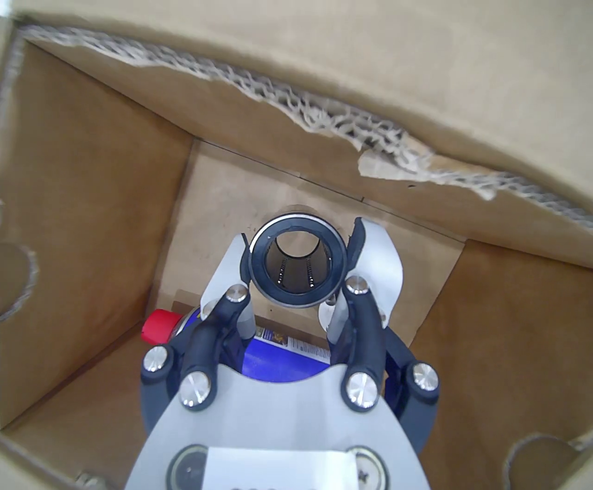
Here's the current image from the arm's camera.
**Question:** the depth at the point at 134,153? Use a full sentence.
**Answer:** In camera coordinates, the point at 134,153 has a depth of 14.9 cm.

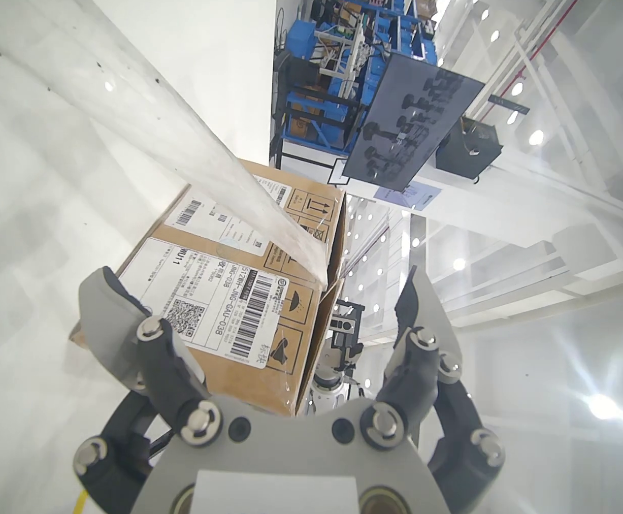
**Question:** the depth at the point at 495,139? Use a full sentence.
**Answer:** In camera coordinates, the point at 495,139 has a depth of 333.3 cm.

